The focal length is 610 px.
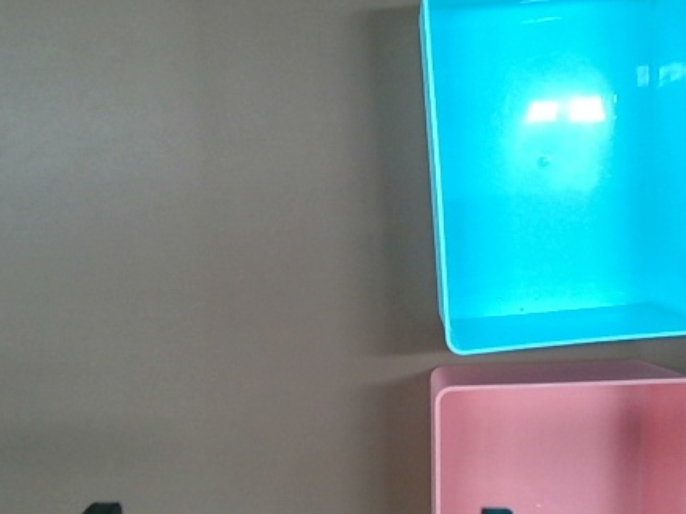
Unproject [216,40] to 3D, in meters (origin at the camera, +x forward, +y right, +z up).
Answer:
(0.591, -0.120, 0.205)

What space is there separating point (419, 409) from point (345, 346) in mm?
101

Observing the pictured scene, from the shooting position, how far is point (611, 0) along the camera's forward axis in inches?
23.02

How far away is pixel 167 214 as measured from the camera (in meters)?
0.60

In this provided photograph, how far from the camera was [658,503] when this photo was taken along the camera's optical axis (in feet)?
1.94

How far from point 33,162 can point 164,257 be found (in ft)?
0.51

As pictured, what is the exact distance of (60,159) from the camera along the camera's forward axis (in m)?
0.60

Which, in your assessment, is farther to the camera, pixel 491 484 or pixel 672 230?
pixel 491 484

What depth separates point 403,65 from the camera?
59.1 cm

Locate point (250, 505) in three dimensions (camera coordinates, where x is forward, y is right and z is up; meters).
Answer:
(0.625, -0.097, -0.263)

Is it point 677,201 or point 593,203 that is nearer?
point 677,201

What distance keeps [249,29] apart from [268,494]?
46.6cm

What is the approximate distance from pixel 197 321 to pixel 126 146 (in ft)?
0.60

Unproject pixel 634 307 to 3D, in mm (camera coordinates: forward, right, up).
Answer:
(594, 288, -50)

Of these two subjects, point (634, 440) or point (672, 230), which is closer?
point (672, 230)

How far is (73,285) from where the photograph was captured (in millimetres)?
610

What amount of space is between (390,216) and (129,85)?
280 millimetres

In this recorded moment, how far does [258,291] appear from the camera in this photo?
60.9 centimetres

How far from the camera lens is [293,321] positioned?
61.0 centimetres

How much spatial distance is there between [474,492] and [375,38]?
468 millimetres

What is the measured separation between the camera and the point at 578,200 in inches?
23.64
